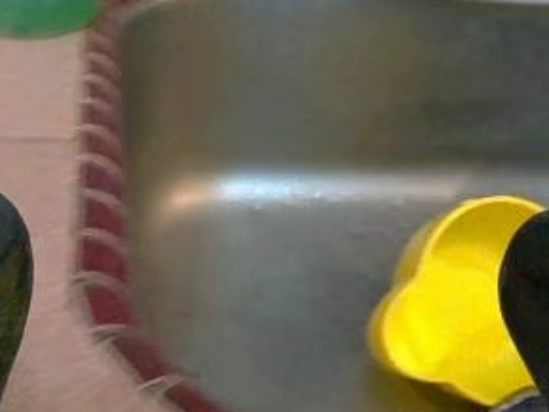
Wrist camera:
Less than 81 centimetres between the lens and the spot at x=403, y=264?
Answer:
yes
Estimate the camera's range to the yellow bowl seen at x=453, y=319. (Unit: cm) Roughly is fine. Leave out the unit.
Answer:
39
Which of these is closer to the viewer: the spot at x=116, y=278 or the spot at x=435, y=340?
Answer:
spot at x=116, y=278
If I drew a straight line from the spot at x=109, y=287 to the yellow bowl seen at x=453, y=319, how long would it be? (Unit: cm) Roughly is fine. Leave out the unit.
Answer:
24
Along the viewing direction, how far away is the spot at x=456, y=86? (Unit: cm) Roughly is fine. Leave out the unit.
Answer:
48
